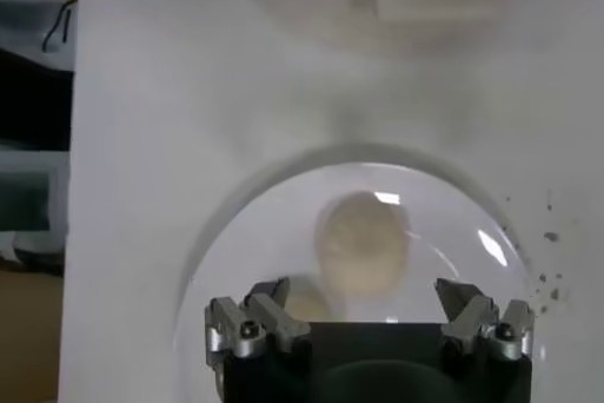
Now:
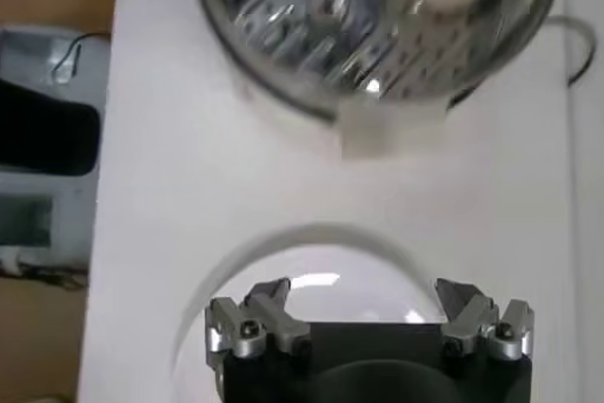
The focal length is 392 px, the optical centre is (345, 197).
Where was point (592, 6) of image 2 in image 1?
out of view
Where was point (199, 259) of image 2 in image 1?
[202, 193]
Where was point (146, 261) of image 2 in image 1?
[136, 197]
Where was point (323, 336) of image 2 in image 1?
on the gripper
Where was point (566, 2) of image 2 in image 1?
out of view
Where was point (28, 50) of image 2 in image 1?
[16, 20]
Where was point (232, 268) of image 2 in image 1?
[244, 202]
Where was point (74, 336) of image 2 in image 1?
hidden
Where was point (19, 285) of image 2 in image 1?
[22, 278]
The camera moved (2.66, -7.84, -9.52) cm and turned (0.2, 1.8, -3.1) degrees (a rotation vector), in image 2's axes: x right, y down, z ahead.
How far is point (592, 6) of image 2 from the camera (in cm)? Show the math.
Match in image 1: out of view, so can't triangulate
Depth ≈ 53.7 cm
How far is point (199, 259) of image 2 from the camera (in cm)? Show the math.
Match in image 1: (202, 193)
Lens distortion: small
Without the rotation = (202, 193) rotated by (-0.2, -1.8, 3.1) degrees = (188, 186)
Shift in y = 186 − 259 = -73 px
Pixels from centre = 186 − 197 = -11 px
Depth = (focal length × move down − pixels from centre × move ahead) ÷ shift = (392 × (-7.84) − (-11) × (-9.52)) ÷ (-73) = (-3073.28 − 104.72) ÷ (-73) = -3178 ÷ (-73) = 43.5 cm
